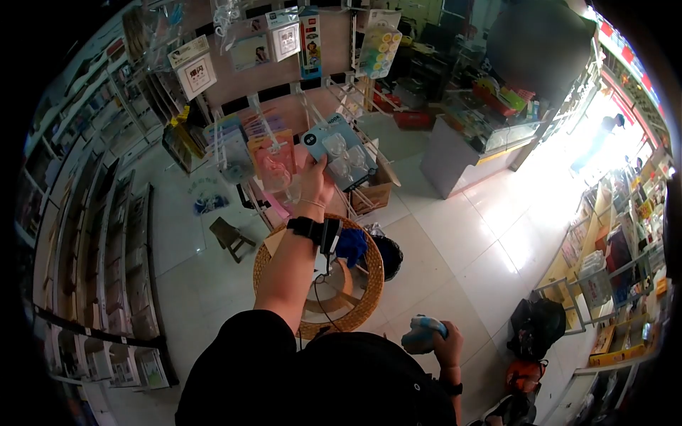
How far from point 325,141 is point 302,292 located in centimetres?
30.9

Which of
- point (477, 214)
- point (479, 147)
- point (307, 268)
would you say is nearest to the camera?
point (307, 268)

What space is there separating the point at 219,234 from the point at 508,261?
2.264 metres

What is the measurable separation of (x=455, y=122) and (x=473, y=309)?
4.348 feet

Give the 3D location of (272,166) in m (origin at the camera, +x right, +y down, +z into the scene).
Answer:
(-0.164, -0.133, 0.438)

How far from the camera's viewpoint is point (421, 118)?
2070mm

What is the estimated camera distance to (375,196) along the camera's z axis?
3.996 feet

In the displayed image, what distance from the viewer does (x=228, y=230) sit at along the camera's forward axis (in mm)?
1359

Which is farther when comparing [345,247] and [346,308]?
[346,308]

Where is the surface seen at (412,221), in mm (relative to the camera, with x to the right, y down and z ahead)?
(498, -52, 1642)

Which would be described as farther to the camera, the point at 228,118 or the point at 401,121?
the point at 401,121

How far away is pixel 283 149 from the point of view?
1.426 feet

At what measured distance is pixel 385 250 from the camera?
4.064ft

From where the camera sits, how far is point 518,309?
1262 mm

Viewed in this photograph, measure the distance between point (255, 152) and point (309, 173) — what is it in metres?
0.128

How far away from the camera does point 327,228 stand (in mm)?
416

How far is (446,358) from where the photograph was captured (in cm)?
40.2

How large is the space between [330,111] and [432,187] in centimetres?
144.1

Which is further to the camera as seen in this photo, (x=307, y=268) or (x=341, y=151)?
(x=341, y=151)

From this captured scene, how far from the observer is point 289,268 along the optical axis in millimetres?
381

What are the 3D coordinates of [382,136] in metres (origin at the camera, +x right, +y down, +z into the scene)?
(0.348, -0.936, 2.067)

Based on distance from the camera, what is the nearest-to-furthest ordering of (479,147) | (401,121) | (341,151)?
(341,151)
(479,147)
(401,121)

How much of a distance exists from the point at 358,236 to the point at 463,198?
132.0 cm
